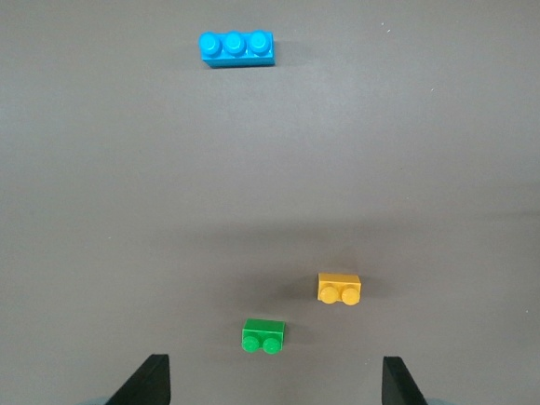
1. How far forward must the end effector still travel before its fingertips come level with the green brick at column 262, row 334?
Around 376 millimeters
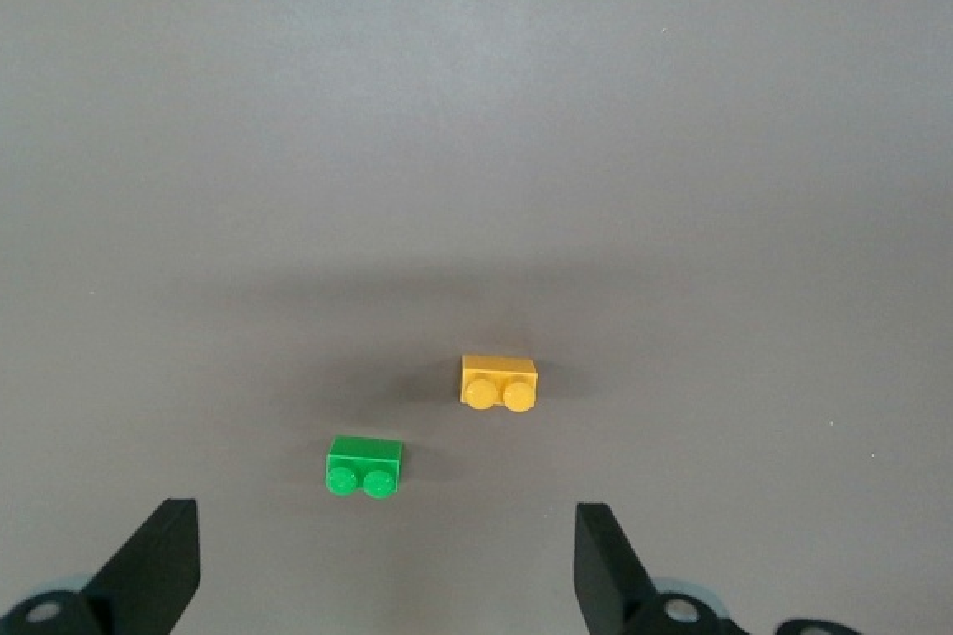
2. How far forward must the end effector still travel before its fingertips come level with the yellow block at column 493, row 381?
Around 363 millimeters
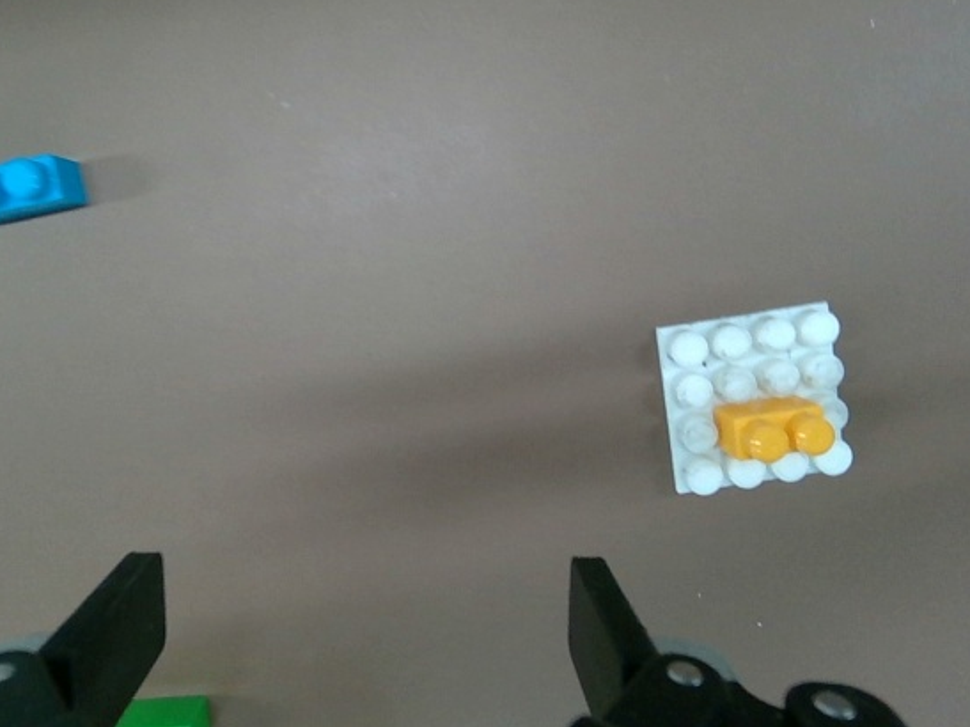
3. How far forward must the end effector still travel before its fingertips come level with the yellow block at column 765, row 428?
Around 294 millimeters
